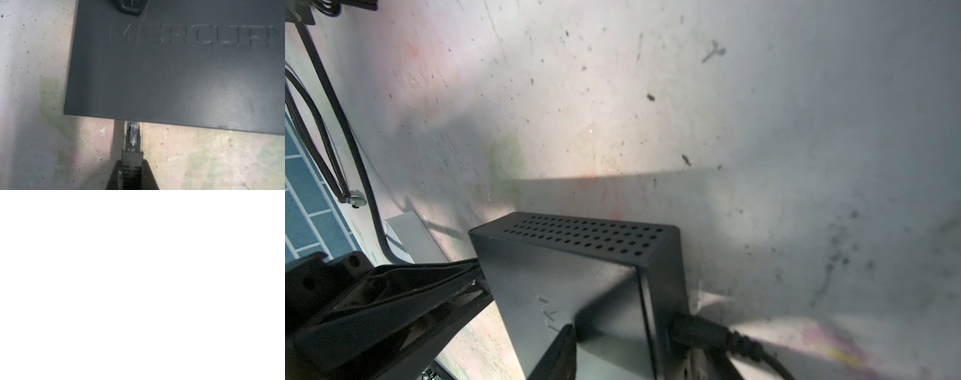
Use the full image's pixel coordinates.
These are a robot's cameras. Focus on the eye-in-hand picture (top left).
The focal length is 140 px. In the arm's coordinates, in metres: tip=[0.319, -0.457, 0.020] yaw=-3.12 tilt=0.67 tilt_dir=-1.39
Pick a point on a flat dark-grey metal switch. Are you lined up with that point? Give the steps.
Flat dark-grey metal switch: pixel (195, 69)
Going straight down, the gripper lands at: (129, 165)
Offset right in the image ≈ 0.045 m
Offset up in the image ≈ 0.058 m
Image right, in the arm's axes = (cos(yaw), sin(yaw)) = (cos(-3.12), sin(-3.12)) = (-1.000, -0.022)
Image up, in the arm's axes = (-sin(yaw), cos(yaw)) = (0.022, -1.000)
Move = offset right × image right + offset up × image up = 0.045 × (-1.000, -0.022) + 0.058 × (0.022, -1.000) = (-0.044, -0.059) m
Target = tip + move = (0.319, -0.457) + (-0.044, -0.059) = (0.275, -0.516) m
Length of the move = √((-0.044)² + (-0.059)²) = 0.074 m
Lined up (within 0.02 m)? 0.074 ≥ 0.02, so no
